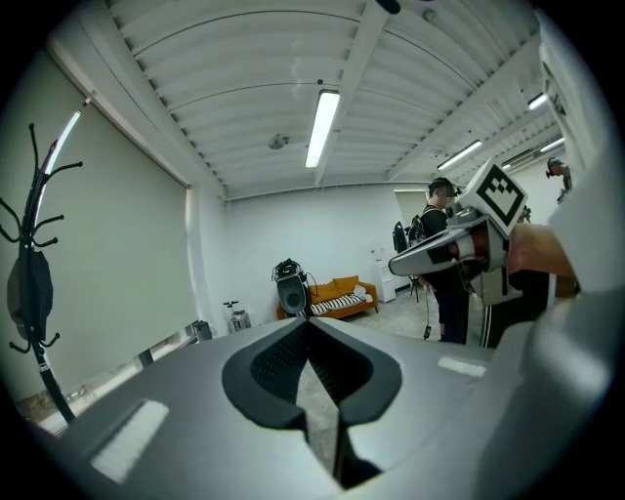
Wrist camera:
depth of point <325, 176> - 10.3ft
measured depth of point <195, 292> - 5.5ft
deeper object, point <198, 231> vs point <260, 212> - point <260, 212>
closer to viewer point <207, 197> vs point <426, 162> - point <207, 197>
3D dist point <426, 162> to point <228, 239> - 16.9ft
